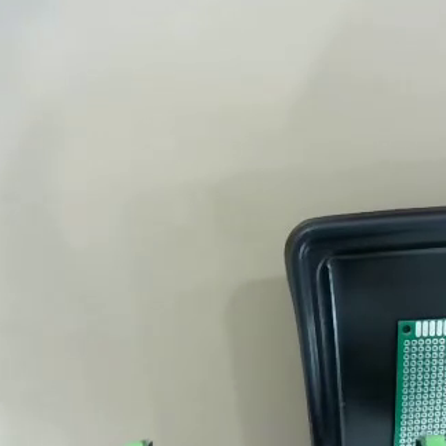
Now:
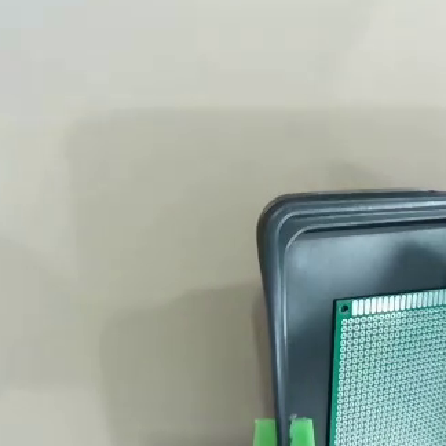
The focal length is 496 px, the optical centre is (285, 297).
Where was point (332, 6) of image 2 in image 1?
[183, 4]
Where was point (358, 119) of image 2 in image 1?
[218, 130]
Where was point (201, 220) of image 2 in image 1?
[50, 252]
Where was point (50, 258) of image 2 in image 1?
out of view
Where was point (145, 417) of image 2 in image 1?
[22, 435]
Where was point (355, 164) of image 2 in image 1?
[216, 185]
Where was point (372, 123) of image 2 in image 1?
[237, 133]
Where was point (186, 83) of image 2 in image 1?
[32, 117]
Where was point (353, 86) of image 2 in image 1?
[209, 91]
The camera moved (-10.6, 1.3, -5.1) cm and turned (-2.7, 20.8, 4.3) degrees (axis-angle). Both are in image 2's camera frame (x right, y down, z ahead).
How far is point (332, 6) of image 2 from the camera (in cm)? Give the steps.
In image 1: (183, 4)
Lens distortion: too large to triangulate
Depth ≈ 16.6 cm
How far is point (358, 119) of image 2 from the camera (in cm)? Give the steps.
In image 1: (218, 130)
Lens distortion: too large to triangulate
Depth ≈ 18.2 cm
